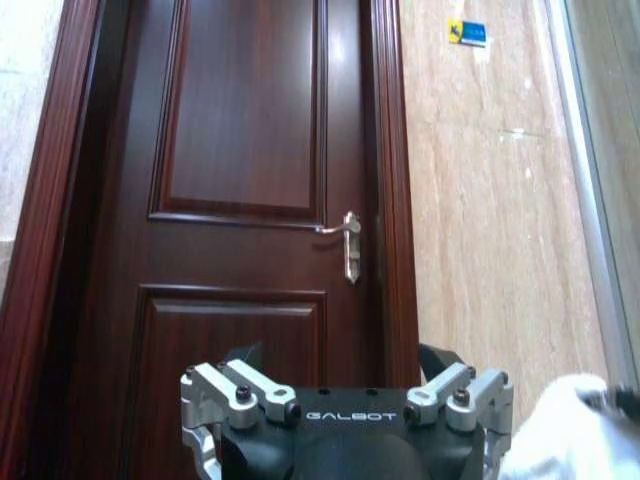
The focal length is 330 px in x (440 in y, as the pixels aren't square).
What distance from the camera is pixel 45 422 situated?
62.5cm

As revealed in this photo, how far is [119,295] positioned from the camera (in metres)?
0.750

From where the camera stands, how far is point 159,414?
2.359 feet

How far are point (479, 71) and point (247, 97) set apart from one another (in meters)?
0.674

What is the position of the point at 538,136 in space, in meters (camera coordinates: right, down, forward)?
(0.610, -0.231, 0.934)

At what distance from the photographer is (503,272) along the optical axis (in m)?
0.820

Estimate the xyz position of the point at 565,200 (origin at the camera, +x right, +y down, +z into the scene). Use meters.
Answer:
(0.662, -0.089, 0.900)

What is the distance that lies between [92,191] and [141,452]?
1.496 ft

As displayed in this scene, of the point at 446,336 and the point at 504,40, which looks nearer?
the point at 446,336

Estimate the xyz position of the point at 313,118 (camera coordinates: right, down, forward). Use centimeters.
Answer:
(-3.6, -27.0, 93.9)

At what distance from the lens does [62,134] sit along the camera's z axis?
27.64 inches

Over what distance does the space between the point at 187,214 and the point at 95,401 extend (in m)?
0.366

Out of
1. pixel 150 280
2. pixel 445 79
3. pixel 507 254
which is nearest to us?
pixel 150 280

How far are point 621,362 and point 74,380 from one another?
1253 mm

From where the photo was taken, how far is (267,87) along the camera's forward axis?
93.7 centimetres

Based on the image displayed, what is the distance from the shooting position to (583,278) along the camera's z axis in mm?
854

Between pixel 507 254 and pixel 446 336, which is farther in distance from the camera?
pixel 507 254

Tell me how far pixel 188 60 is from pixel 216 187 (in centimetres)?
30.1

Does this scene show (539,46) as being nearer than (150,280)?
No

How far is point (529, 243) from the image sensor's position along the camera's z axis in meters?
0.851

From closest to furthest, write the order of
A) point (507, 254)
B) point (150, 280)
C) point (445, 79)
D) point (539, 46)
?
point (150, 280) → point (507, 254) → point (445, 79) → point (539, 46)

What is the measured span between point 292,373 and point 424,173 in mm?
504

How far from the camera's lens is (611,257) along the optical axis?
0.835 meters
